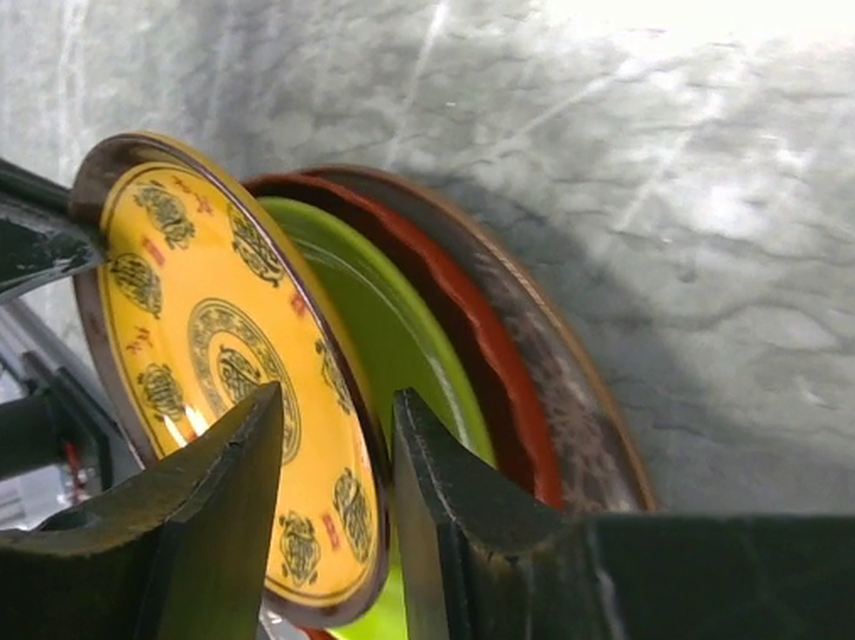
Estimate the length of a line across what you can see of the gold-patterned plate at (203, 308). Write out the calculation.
Physical size ≈ 14.5 cm
Opposite edges: (124, 136), (344, 624)
Size in the image = √((344 − 124)² + (624 − 136)²) = 535 px
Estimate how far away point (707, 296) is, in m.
0.139
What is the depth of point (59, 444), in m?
0.547
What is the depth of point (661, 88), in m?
0.137
